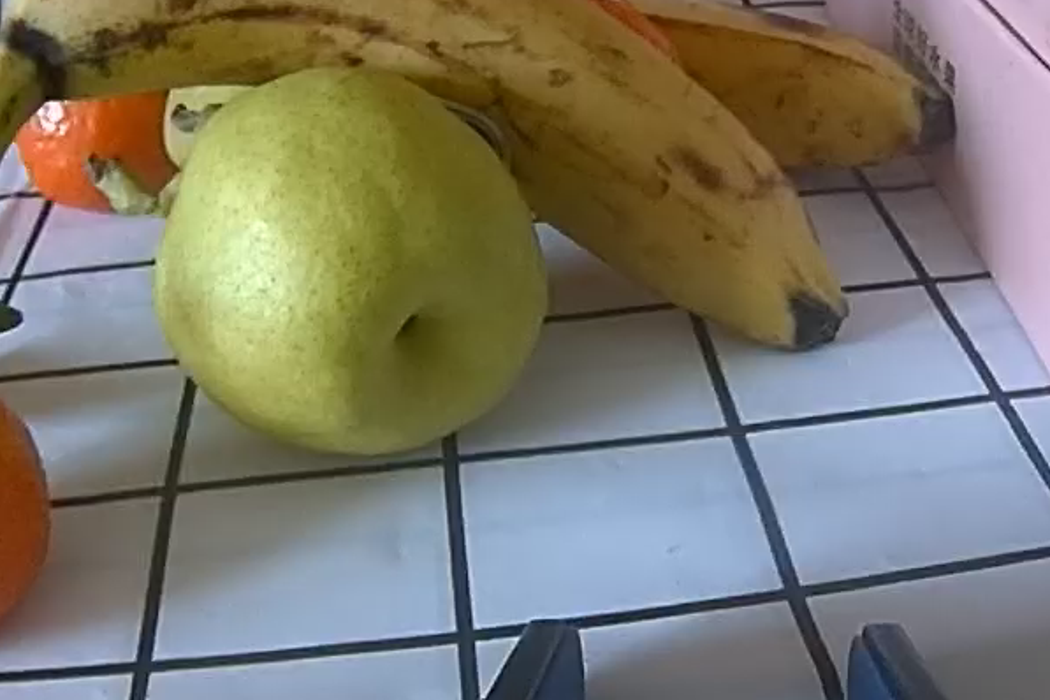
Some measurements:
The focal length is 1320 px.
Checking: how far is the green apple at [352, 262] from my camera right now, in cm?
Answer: Maybe 17.8 cm.
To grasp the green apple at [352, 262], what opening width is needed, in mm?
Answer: It measures about 59 mm.
